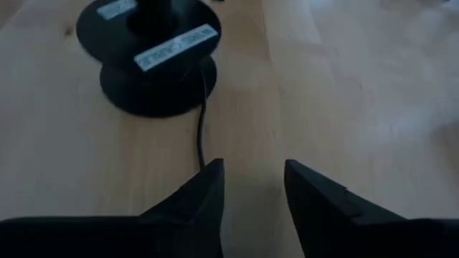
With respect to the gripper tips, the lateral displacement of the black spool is 5.0 centimetres to the left.
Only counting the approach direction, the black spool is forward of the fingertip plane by 3.0 centimetres.
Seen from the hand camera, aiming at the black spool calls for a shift up.
